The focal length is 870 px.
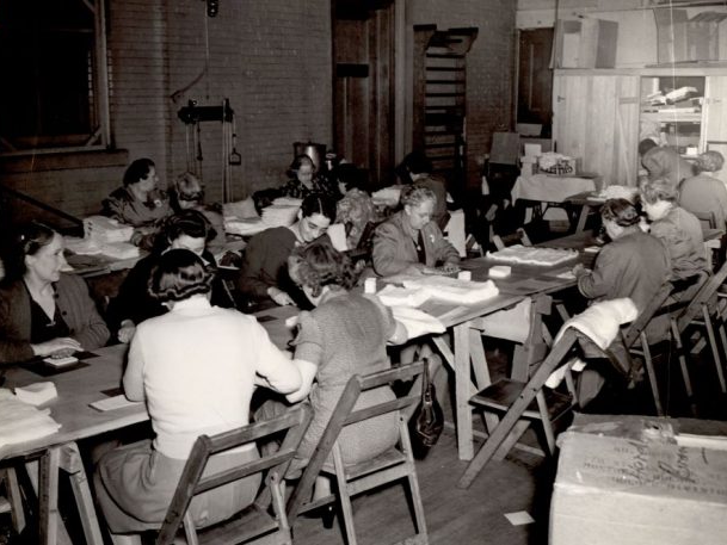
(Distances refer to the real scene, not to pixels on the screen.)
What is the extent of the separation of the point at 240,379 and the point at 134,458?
22.5 inches

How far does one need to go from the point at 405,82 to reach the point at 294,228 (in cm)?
816

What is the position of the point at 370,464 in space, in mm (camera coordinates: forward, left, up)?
(3986, -33, -885)

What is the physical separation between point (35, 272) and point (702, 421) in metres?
3.41

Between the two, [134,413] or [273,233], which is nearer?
[134,413]

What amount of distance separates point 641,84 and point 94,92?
8.65 meters

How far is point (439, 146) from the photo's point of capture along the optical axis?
1484 cm

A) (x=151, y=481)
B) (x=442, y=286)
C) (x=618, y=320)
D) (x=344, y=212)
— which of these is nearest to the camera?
(x=151, y=481)

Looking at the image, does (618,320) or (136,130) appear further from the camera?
(136,130)

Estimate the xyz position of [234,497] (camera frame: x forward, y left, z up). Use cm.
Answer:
(349, 52, -91)

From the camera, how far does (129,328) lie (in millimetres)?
4780

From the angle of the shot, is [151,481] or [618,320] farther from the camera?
[618,320]

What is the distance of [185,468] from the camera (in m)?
3.04

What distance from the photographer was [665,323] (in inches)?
236

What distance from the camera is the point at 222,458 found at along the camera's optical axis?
11.2 feet

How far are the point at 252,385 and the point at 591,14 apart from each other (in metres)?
13.0

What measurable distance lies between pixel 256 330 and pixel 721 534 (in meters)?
1.95

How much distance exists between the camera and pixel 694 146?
1309cm

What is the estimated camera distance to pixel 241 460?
11.4ft

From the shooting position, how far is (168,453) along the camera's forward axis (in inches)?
132

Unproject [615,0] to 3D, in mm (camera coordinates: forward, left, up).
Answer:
(14847, -4318, 4666)

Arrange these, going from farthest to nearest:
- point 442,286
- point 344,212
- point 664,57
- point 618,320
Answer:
point 664,57, point 344,212, point 442,286, point 618,320

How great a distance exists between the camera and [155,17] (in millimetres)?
9764
